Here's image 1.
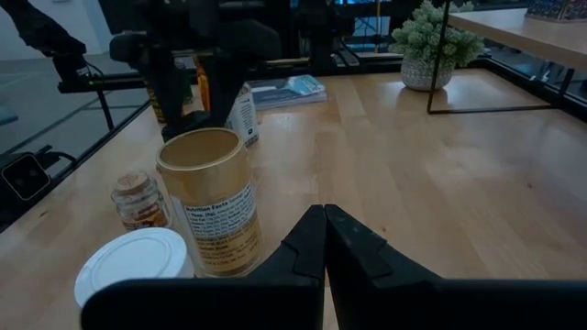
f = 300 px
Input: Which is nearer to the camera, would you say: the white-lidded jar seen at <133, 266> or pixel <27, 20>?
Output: the white-lidded jar seen at <133, 266>
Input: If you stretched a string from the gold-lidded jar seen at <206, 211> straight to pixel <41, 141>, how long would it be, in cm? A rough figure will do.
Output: 300 centimetres
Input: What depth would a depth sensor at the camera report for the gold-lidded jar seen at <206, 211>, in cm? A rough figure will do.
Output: 20 centimetres
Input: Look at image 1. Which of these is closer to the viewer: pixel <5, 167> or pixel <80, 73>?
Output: pixel <5, 167>
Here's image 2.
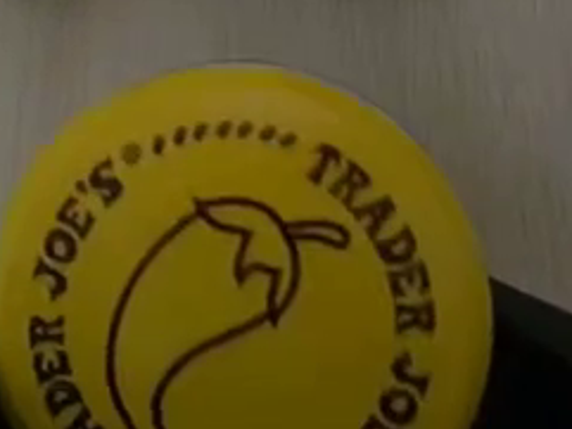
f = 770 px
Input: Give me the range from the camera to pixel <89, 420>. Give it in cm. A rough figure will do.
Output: 7 centimetres
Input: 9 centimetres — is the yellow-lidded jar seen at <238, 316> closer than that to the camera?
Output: yes
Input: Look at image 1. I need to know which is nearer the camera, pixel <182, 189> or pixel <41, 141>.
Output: pixel <182, 189>
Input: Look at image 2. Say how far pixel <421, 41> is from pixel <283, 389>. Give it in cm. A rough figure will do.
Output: 12 centimetres
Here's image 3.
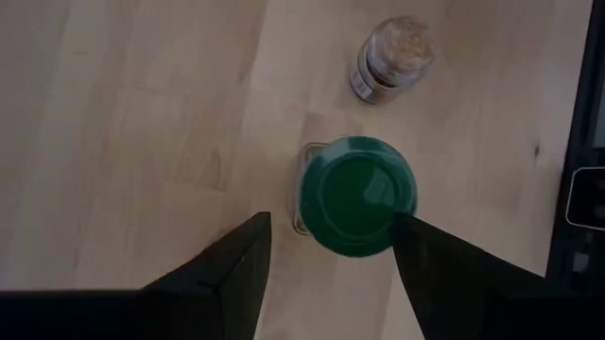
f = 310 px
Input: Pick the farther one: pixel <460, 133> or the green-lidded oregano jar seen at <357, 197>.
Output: pixel <460, 133>
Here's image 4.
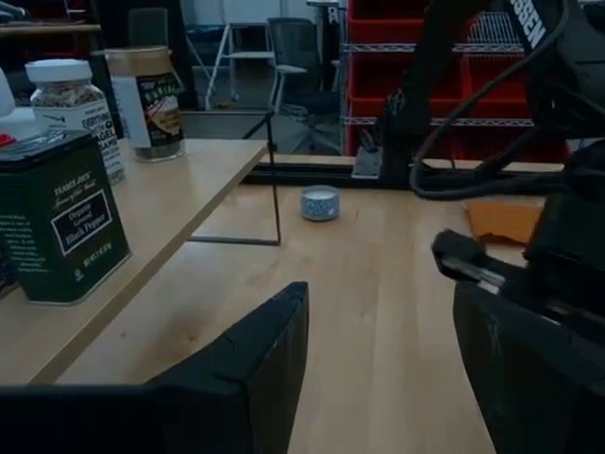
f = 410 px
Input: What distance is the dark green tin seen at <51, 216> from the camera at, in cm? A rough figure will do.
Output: 22 centimetres
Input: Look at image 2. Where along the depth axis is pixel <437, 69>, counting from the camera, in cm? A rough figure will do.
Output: 18 centimetres
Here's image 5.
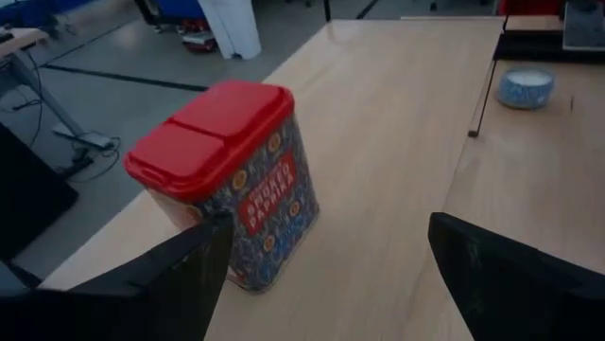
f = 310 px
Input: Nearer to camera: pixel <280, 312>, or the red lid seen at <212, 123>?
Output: the red lid seen at <212, 123>
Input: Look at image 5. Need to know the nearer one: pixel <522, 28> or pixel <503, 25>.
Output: pixel <503, 25>
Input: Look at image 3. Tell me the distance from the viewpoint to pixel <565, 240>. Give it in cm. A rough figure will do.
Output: 23 centimetres
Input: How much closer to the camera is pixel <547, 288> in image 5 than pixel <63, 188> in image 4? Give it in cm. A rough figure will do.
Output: 16 centimetres
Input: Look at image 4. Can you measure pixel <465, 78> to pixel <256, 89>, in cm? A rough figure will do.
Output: 292 centimetres
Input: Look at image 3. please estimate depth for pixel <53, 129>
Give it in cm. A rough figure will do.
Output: 21 centimetres
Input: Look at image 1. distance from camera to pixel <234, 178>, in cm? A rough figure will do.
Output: 20 centimetres
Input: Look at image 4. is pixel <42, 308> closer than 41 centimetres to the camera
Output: yes
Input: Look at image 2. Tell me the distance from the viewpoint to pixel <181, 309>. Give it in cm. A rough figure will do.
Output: 7 centimetres
